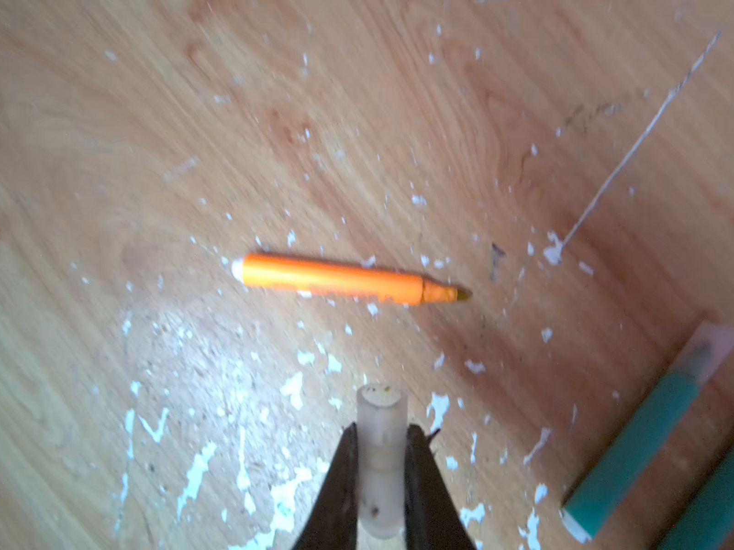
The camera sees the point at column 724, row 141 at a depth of 0.176 metres.
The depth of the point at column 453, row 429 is 0.169 metres.
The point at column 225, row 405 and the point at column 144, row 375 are 0.045 metres apart.
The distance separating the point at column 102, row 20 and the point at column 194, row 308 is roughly 0.166 metres.
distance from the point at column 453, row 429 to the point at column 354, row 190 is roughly 0.136 metres
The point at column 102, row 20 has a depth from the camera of 0.182 metres.
